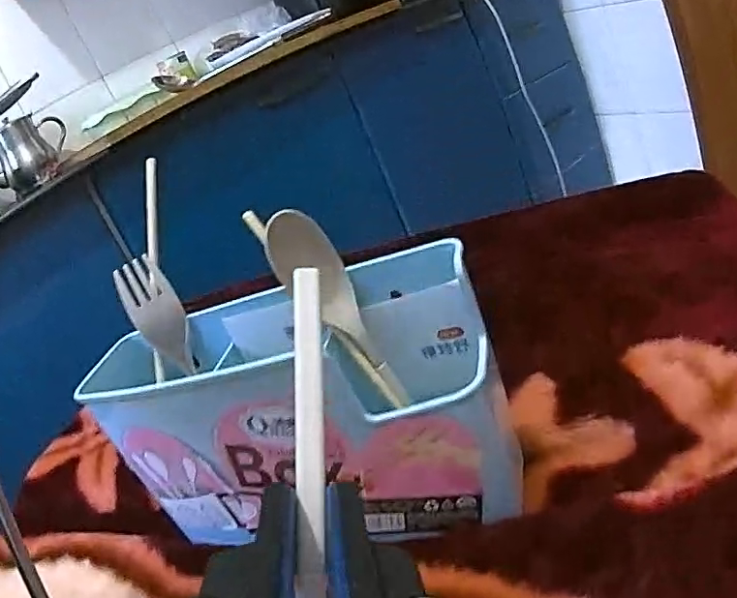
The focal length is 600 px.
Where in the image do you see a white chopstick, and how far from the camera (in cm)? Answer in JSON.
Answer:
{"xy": [310, 412], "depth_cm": 12.6}

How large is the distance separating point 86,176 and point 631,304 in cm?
70.6

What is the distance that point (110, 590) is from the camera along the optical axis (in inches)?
11.03

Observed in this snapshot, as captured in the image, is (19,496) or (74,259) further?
(74,259)

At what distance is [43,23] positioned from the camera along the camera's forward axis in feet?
3.541

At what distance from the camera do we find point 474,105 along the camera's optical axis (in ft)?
3.919

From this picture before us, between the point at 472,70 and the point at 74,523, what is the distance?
1128mm

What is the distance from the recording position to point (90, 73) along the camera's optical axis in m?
1.166

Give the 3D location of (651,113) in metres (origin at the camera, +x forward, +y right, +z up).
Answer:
(1.376, 0.743, 0.490)

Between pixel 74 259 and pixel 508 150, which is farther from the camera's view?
pixel 508 150

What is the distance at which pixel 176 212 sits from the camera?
2.746 ft

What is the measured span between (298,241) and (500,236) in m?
0.272

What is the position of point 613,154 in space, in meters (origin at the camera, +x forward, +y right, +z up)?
(1.538, 0.691, 0.412)

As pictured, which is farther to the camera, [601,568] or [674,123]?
[674,123]

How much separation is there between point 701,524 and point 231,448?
0.649 ft

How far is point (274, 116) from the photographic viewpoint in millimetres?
915

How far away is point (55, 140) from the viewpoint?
1.109 metres

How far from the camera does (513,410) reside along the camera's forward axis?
0.300m
